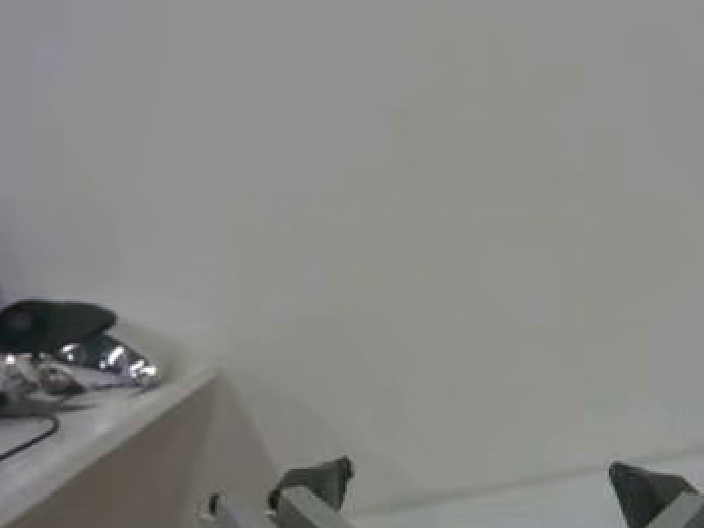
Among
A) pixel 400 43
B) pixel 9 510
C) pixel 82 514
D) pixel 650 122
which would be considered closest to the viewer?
pixel 9 510

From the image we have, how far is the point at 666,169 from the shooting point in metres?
0.63

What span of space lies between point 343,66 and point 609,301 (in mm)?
360

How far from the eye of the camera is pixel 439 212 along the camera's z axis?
686 millimetres

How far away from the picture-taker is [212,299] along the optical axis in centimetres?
75.6

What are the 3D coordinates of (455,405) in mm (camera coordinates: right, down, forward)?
(113, 152, 705)

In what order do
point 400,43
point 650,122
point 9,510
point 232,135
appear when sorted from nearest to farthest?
point 9,510, point 650,122, point 400,43, point 232,135

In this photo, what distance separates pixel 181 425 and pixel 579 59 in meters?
0.58

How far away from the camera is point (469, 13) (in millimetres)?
657

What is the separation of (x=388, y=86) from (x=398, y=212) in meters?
0.12

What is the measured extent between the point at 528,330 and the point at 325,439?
0.842 feet

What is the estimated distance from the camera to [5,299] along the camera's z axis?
0.82 metres

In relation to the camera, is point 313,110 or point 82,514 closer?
point 313,110

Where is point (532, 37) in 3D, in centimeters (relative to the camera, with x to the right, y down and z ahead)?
(17.7, -22.1, 64.6)

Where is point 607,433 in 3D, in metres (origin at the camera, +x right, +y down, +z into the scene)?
(0.272, 0.180, 0.669)

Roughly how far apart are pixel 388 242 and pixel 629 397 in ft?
0.99

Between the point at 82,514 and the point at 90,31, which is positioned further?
the point at 82,514

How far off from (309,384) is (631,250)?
1.222 feet

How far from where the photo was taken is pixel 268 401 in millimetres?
756

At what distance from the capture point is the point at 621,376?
0.66 m

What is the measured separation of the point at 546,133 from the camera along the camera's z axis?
25.69 inches

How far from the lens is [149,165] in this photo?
75.4 cm

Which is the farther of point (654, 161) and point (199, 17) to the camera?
point (199, 17)
